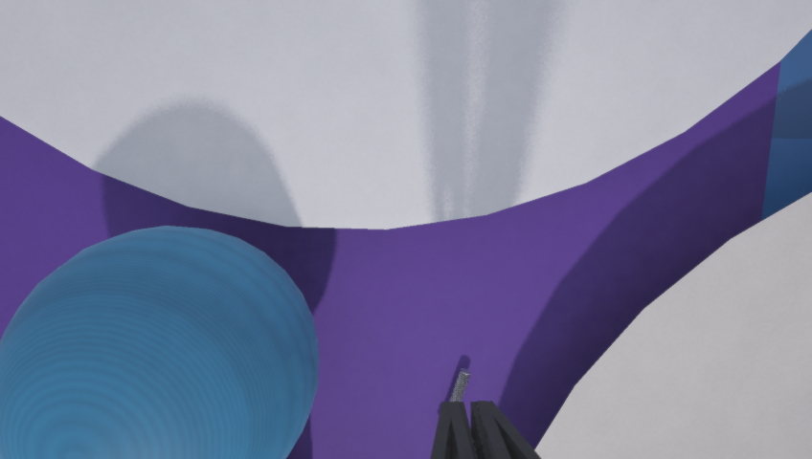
Am I, at my fingertips, closer than 1 in to the ball? Write 1 for yes and 0 for no.
=> 0
Am I, at my fingertips, closer than 0.9 in to the bolt? Write 1 for yes and 0 for no.
=> 0
Am I, at my fingertips, closer than 4.3 in to the point at (800, 321)? Write 1 for yes and 0 for no.
=> 1
Am I, at my fingertips, closer than 1.8 in to the point at (344, 137)? Write 1 for yes and 0 for no.
=> 0
